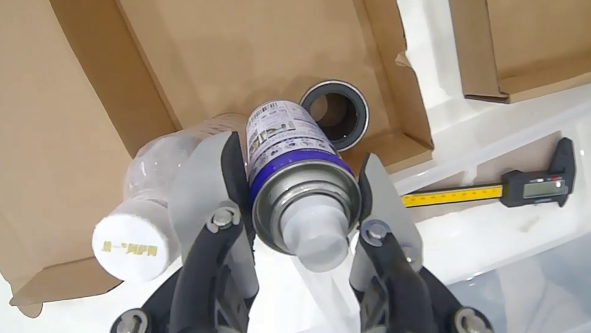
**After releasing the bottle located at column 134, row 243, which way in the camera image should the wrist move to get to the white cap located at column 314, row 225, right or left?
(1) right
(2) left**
1

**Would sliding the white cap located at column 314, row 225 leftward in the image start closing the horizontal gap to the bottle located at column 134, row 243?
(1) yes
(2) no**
1

